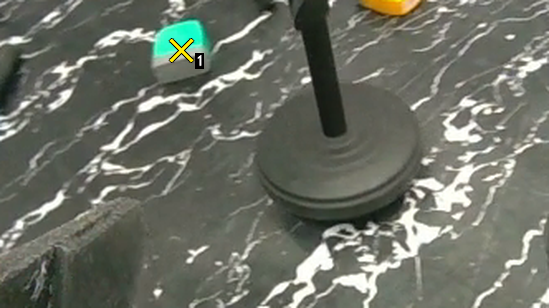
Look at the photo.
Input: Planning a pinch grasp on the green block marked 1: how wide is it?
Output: 48 mm
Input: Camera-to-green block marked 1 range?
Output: 583 mm
